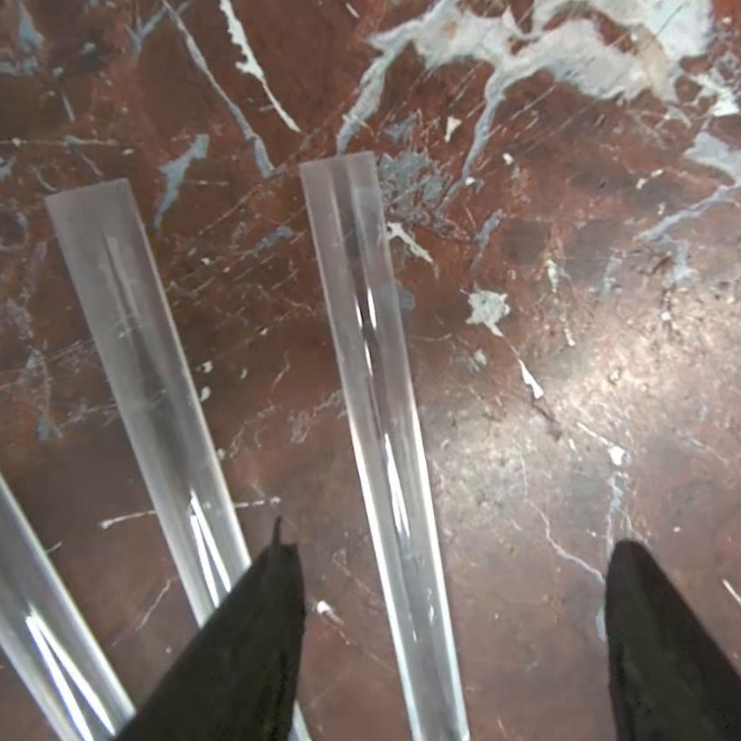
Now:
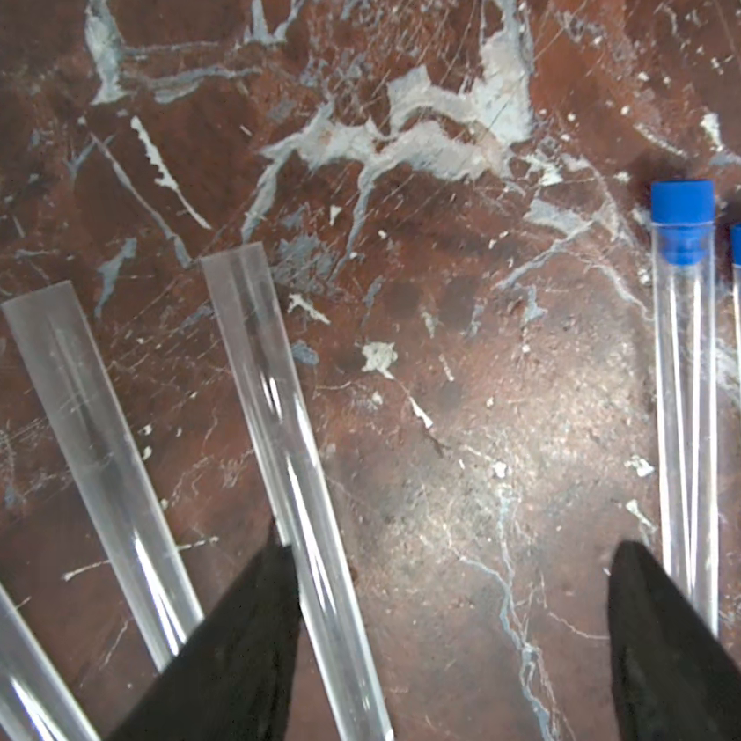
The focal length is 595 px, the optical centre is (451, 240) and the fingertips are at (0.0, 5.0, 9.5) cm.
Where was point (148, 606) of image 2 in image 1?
[196, 567]
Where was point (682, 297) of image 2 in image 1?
out of view
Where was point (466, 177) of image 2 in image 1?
[620, 96]
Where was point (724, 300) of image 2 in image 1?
out of view
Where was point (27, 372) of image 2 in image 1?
[72, 285]
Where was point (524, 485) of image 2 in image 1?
[642, 476]
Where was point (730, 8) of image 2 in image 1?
out of view
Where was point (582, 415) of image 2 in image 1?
[724, 402]
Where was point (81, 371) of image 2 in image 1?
[134, 290]
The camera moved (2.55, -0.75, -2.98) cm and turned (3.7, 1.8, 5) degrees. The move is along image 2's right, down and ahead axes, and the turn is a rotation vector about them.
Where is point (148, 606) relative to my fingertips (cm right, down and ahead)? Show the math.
Match in image 1: (196, 567)
Lens distortion: small
Corrected for the turn = (196, 567) rotated by (-3.7, -1.8, -5) degrees = (196, 647)
Disparity in x = 196 - 148 = 48 px
Pixels from centre = 196 - 451 = -255 px
Depth = (focal length × move right - pixels from centre × move ahead) / disparity = (595 × 2.55 - (-255) × (-2.98)) / 48 = (1517.25 - 759.9) / 48 = 757.35 / 48 = 15.8 cm
Right of the camera ≈ -8.1 cm
Down from the camera ≈ 9.1 cm
From the fingertips = (right, down, depth) - fingertips = (-8.1, 9.1, 15.8) - (0.0, 5.0, 9.5) = (-8.1, 4.1, 6.3) cm
Between the fingers? no
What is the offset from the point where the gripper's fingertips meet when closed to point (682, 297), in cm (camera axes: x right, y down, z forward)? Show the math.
Match in image 1: out of view, so can't triangulate
Depth by eye ≈ 16.7 cm
Right of the camera = (x - centre x) × depth / focal length = (682 - 451) × 16.7 / 595 = 6.5 cm
Down from the camera = (y - centre y) × depth / focal length = (297 - 240) × 16.7 / 595 = 1.6 cm
From the fingertips = (right, down, depth) - fingertips = (6.5, 1.6, 16.7) - (0.0, 5.0, 9.5) = (6.5, -3.4, 7.2) cm
Between the fingers? no
